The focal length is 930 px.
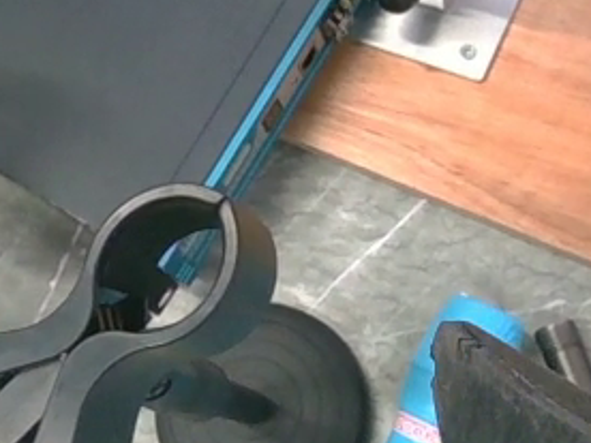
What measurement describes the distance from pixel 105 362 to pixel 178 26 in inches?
10.51

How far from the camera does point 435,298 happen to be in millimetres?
480

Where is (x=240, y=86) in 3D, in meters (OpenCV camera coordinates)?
(-0.029, -0.067, 0.462)

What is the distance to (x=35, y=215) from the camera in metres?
0.535

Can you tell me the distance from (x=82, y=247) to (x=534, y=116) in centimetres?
25.4

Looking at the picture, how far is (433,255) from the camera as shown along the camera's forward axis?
48.7 centimetres

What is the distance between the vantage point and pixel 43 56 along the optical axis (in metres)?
0.493

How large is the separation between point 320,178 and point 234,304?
0.836 ft

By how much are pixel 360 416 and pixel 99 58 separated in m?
0.228

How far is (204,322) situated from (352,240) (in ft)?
0.822

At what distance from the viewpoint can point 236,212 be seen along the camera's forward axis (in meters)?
0.255

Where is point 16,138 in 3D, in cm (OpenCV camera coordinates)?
(-15.0, -4.5, 48.3)

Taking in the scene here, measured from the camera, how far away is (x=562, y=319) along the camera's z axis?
1.533ft

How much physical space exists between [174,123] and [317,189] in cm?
9.0

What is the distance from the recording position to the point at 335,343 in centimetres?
47.3

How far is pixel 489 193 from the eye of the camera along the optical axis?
47.7cm

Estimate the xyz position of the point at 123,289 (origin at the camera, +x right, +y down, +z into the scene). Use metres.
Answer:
(-0.052, 0.021, 0.275)

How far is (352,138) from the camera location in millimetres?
497
